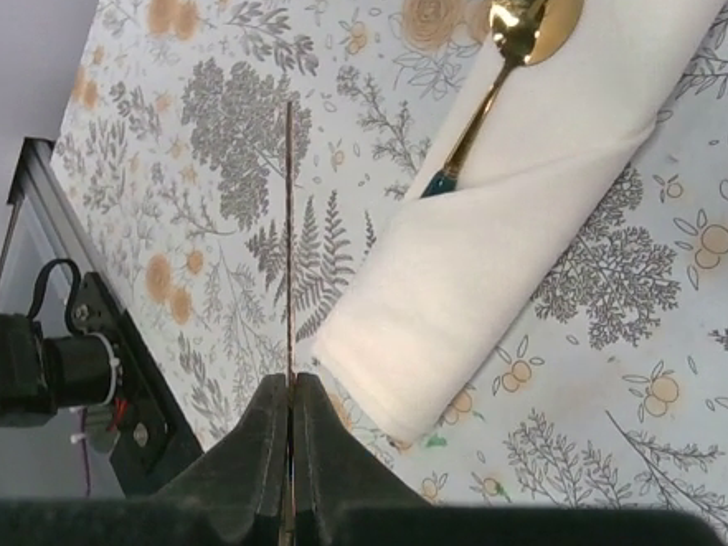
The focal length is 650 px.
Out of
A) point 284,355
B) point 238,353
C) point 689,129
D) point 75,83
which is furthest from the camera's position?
point 75,83

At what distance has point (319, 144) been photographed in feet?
1.295

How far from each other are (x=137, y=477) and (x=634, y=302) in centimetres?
43.8

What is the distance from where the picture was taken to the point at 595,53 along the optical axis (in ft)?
0.876

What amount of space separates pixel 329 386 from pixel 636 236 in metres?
0.191

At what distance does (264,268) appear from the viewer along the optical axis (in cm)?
42.7

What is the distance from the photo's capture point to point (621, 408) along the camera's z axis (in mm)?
273

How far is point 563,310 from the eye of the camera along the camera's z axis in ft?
0.955

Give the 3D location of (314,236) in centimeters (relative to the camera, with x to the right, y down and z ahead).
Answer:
(-3.1, -2.2, 39.7)

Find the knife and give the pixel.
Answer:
(289, 233)

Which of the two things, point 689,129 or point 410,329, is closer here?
point 689,129

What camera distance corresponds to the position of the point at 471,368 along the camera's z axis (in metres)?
0.308

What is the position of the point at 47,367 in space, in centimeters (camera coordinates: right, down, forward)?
(-25.4, 7.5, 49.4)

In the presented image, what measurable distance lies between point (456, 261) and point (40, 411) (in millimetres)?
365

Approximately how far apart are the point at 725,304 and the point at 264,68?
30.7 cm

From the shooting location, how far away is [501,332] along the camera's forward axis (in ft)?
0.989

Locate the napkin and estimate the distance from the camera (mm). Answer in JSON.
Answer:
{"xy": [514, 218], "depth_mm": 284}

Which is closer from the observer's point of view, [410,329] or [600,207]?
[600,207]

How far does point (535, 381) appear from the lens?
0.298 metres
